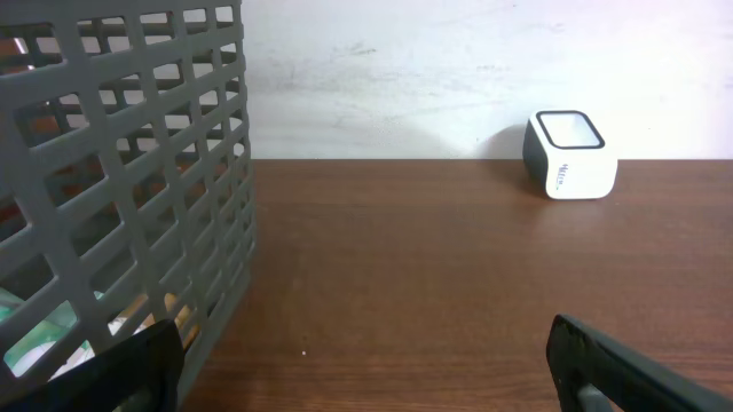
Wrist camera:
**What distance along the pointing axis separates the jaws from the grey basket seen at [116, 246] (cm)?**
7 cm

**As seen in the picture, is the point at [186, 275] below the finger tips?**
no

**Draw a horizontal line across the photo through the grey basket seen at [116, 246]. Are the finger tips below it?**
yes

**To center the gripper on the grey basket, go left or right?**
left

